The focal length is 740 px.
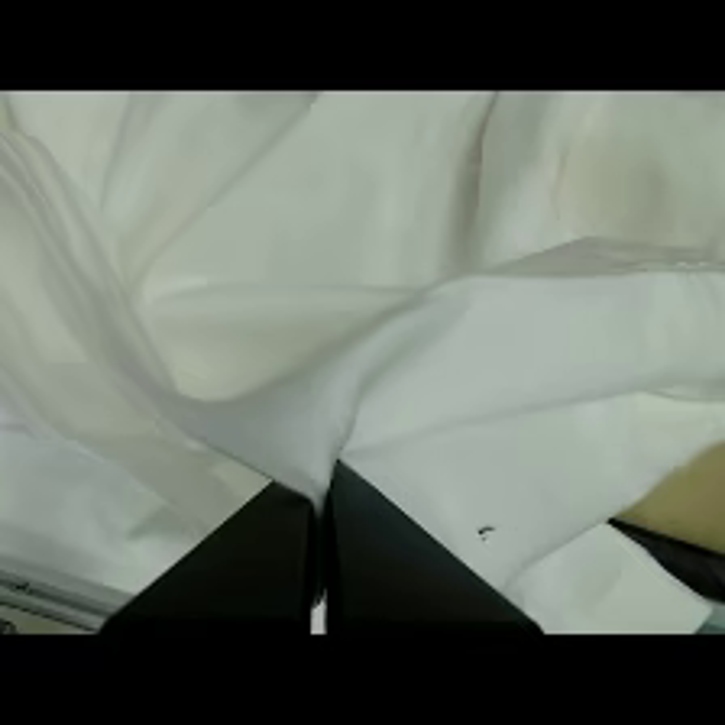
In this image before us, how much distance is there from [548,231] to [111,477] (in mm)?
274

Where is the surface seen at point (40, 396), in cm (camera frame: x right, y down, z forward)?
(-14.8, -0.3, 40.2)

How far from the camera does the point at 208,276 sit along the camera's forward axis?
1.234ft

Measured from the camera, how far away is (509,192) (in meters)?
0.34

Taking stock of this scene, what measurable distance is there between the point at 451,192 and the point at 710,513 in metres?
0.22

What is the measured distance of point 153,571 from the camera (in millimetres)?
451

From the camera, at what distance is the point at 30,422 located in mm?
421

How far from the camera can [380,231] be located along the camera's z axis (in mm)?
362

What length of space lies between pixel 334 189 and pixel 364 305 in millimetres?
58

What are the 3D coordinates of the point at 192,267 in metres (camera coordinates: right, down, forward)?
(-0.062, -0.068, 0.376)

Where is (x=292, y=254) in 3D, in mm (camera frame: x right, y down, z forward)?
(-11, -73, 369)

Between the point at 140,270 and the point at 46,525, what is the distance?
175mm

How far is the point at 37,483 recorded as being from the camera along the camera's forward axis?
0.44m

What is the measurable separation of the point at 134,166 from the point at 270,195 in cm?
6.7

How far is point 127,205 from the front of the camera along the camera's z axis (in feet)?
1.21

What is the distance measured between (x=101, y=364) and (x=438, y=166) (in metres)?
0.20

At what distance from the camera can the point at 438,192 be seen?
1.160 feet

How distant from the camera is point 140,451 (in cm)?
40.9
